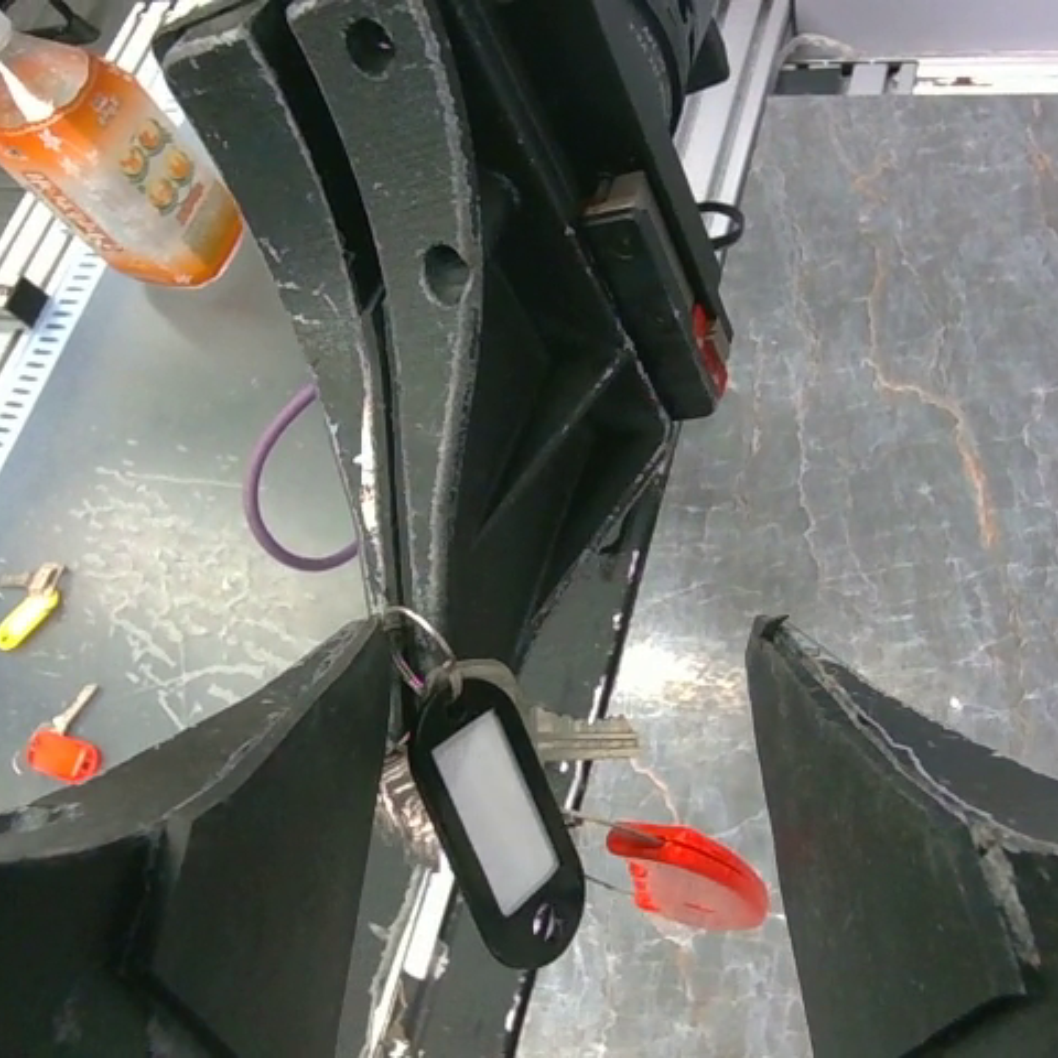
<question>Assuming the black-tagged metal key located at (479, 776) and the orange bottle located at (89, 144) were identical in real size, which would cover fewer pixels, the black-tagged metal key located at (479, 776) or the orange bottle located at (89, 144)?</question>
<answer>The orange bottle</answer>
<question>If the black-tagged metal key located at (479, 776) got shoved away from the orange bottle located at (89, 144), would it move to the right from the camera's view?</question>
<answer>Yes</answer>
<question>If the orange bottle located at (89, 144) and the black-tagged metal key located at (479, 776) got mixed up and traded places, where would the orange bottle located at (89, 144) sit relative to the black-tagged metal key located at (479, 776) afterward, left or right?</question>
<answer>Right</answer>
